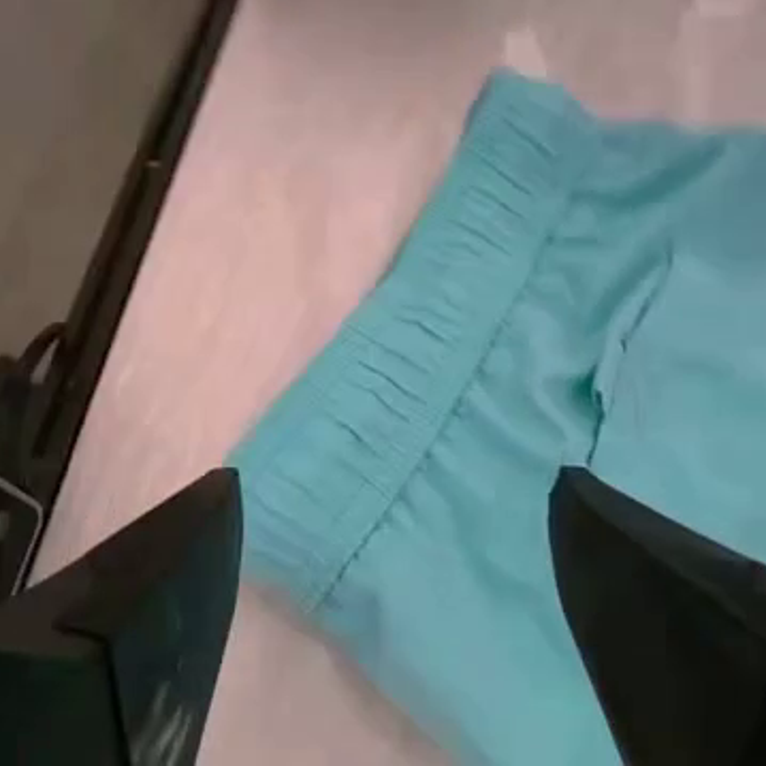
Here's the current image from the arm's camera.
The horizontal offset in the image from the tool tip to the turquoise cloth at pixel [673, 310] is 0.119 m right.
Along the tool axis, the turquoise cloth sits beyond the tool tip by 0.160 m.
